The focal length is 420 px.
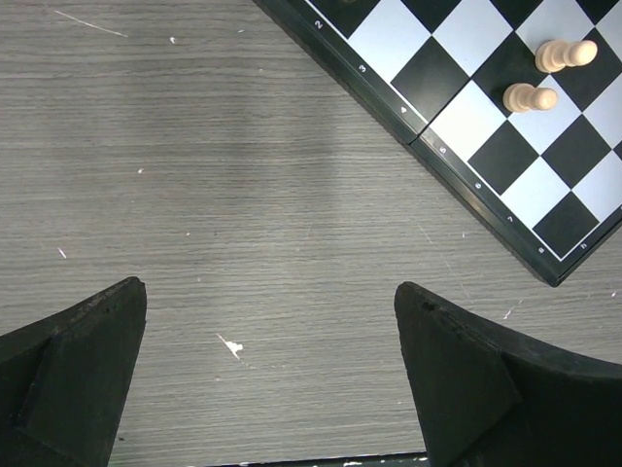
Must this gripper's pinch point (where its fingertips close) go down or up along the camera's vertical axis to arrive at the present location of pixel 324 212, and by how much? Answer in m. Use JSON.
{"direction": "up", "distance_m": 0.032}

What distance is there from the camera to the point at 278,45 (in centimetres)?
22.6

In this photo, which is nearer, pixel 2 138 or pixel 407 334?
pixel 407 334

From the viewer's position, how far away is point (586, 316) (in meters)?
0.315

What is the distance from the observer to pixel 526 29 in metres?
0.231

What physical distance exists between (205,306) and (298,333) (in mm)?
64

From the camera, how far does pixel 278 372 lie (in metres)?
0.286

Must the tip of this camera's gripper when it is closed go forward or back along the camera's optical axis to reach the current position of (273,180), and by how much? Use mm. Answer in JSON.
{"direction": "forward", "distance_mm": 99}

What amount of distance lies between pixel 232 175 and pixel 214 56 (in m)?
0.065

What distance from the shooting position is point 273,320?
0.274 m

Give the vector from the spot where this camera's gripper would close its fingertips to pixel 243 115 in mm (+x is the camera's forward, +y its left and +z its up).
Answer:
(85, 23, 85)

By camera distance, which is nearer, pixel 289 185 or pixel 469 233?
pixel 289 185

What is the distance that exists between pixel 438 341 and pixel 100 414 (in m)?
0.091

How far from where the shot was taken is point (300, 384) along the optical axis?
11.49 inches

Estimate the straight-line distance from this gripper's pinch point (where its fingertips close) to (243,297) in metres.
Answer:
0.122

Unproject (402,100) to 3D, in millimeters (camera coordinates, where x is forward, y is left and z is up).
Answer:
(230, -49, 71)

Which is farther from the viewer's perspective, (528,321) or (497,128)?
(528,321)

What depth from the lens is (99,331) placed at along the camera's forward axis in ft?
0.346

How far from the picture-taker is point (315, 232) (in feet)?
0.857

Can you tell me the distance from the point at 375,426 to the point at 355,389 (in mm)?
38

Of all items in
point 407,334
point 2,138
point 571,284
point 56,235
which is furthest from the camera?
point 571,284

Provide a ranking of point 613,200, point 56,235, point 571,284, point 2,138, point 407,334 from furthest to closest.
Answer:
point 571,284
point 613,200
point 56,235
point 2,138
point 407,334

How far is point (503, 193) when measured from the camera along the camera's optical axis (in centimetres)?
25.7

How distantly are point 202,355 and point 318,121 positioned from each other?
167mm

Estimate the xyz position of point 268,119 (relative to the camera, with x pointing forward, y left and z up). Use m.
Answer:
(0.237, 0.024, 0.064)

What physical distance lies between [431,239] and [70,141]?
224 millimetres

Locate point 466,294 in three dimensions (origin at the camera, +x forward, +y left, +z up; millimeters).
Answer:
(293, -104, -41)
